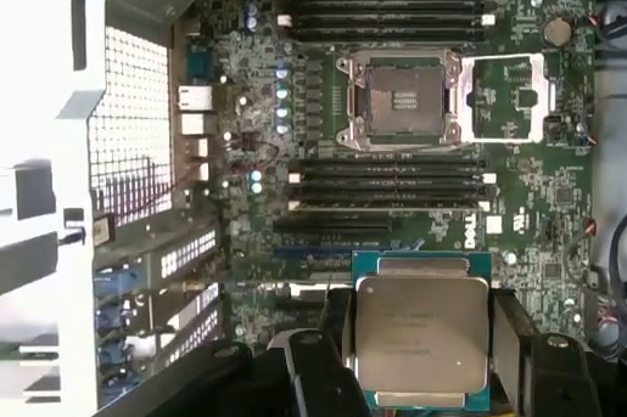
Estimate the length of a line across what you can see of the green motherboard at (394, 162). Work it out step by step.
True size ≈ 28.4 cm
Edge pixels: (216, 164), (591, 160)
Size in the image = sqrt((591 - 216)^2 + (164 - 160)^2) = 375 px
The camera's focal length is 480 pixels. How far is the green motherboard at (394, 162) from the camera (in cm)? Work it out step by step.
Depth = focal length * true size / size in the image = 480 * 28.4 / 375 = 36.4 cm
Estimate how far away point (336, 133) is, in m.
0.365
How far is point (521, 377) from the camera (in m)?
0.113
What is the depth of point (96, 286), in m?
0.226
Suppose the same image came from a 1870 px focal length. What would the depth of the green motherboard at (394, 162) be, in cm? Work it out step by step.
Depth = focal length * true size / size in the image = 1870 * 28.4 / 375 = 141.6 cm
